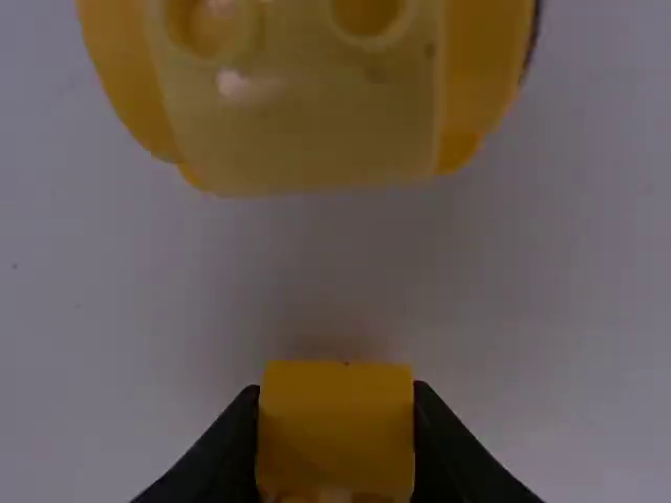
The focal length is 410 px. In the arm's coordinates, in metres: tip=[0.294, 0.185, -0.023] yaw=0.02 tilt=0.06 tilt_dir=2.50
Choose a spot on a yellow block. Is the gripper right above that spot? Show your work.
Yellow block: at (336, 434)
Spot straight below the gripper: (339, 406)
Gap right in the picture ≈ -0.001 m
Gap up in the picture ≈ 0.007 m (measured parallel to the ground, though from here the point appears below the landing spot)
Picture right, in the arm's axes = (cos(yaw), sin(yaw)) = (cos(0.02), sin(0.02)) = (1.000, 0.020)
Picture up, in the arm's axes = (-sin(yaw), cos(yaw)) = (-0.020, 1.000)
Move = gap right × picture right + gap up × picture up = -0.001 × (1.000, 0.020) + 0.007 × (-0.020, 1.000) = (-0.001, 0.007) m
New position = tip + move = (0.294, 0.185) + (-0.001, 0.007) = (0.293, 0.192) m
Distance to move = √((-0.001)² + 0.007²) = 0.007 m
Lined up (within 0.02 m)? 0.007 < 0.02, so yes
